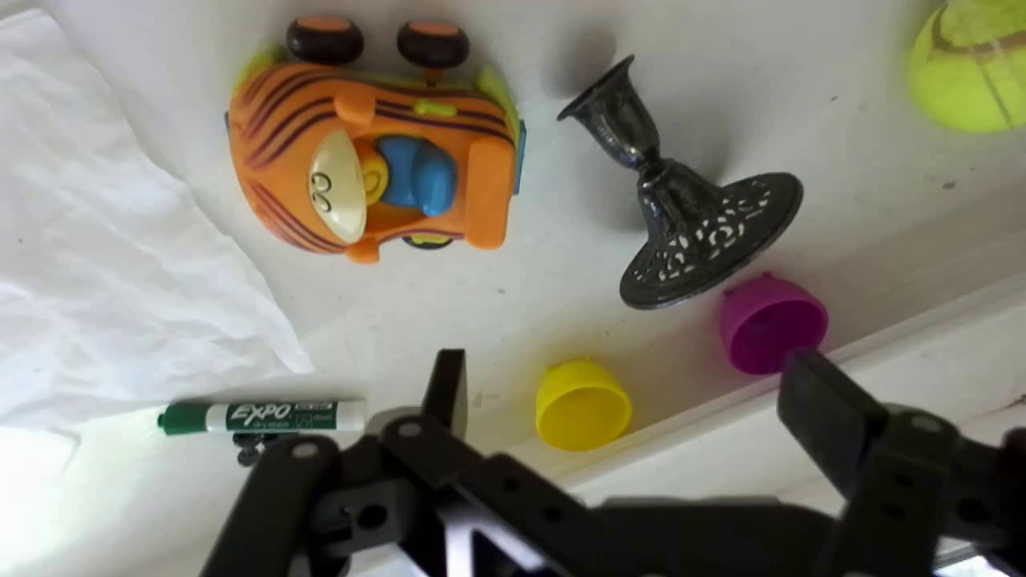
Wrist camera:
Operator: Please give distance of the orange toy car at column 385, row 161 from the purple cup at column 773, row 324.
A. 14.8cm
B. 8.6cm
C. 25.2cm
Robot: C
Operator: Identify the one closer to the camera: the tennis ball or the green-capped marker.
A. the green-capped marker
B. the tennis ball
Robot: B
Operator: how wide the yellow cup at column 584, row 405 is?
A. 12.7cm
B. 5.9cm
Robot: B
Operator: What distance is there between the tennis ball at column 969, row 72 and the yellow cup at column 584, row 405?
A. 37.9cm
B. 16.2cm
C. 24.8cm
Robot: C
